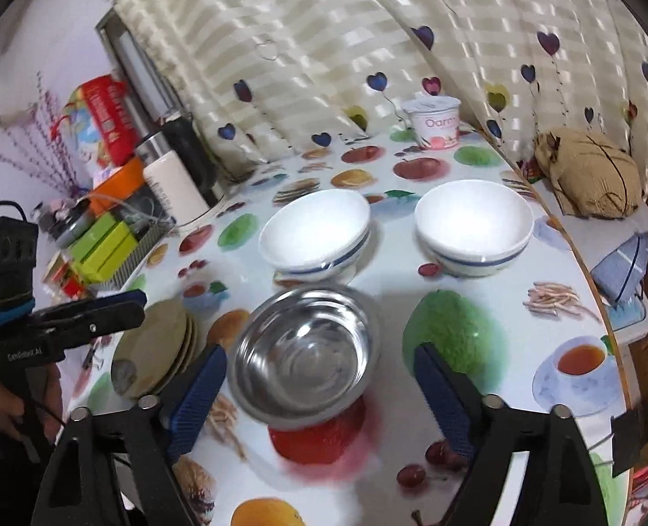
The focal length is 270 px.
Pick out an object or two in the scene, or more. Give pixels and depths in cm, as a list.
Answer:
- steel bowl [305,361]: 23.1 cm

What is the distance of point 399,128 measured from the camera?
0.578 m

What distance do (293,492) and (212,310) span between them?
247mm

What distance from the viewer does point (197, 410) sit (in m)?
0.075

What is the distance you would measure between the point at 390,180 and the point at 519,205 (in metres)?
0.239

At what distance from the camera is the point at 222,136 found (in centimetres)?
60.0

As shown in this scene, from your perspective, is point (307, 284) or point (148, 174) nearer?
point (307, 284)

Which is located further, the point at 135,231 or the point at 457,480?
the point at 135,231

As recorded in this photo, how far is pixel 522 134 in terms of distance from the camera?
483 millimetres

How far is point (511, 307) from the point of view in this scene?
0.194 metres

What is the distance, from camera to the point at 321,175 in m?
0.514

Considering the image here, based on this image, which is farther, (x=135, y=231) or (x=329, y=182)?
(x=135, y=231)

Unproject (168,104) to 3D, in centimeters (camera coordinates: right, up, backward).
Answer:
(-51.8, 54.4, -68.9)

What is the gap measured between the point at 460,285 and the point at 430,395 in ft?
0.561

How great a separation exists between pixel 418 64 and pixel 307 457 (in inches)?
27.18

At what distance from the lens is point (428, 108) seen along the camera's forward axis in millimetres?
410

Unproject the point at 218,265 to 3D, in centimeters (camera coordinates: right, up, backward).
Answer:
(-16.6, -0.3, -40.4)

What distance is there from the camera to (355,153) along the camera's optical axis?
0.551 m
